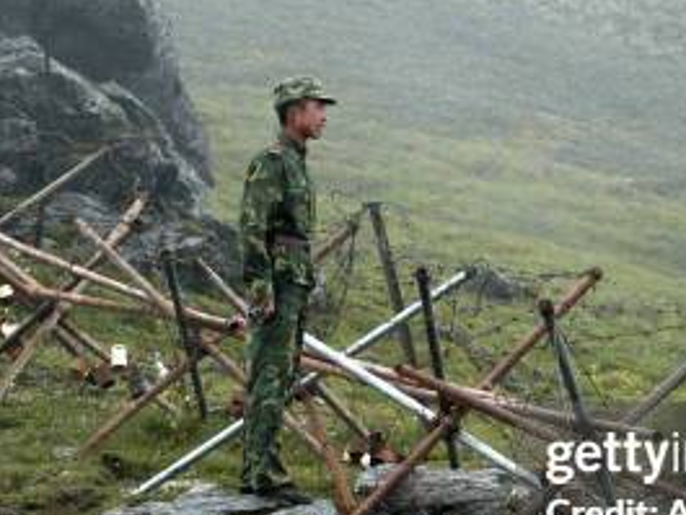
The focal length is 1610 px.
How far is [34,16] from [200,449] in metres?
18.8

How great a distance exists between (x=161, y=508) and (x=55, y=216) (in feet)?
47.0

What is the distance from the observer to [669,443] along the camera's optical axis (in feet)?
34.9

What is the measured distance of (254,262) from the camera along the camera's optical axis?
42.2 feet

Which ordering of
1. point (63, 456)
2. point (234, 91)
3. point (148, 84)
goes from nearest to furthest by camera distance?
point (63, 456)
point (148, 84)
point (234, 91)

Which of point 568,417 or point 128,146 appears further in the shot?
point 128,146

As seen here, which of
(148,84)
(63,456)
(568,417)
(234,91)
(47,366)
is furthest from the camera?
(234,91)

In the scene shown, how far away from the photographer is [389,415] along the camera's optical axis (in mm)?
19984

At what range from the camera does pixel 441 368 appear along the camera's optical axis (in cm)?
1495

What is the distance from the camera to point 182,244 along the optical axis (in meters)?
26.5

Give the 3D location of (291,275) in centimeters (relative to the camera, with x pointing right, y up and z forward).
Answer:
(-41, -15, 1288)

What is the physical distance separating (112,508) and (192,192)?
15.3 meters

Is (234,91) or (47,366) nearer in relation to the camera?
(47,366)

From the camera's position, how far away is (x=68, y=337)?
20389 mm

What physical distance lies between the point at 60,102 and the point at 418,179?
22.1 m

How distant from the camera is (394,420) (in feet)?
64.0

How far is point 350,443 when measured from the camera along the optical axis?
17.2 meters

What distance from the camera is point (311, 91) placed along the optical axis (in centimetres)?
1254

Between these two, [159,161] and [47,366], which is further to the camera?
[159,161]

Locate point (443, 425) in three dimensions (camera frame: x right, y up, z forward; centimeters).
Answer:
(81, -135, 1287)

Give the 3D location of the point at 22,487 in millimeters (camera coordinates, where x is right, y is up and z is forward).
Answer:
(-3102, -2227, 15541)

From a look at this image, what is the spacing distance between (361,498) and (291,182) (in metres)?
3.18

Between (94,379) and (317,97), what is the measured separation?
29.1ft
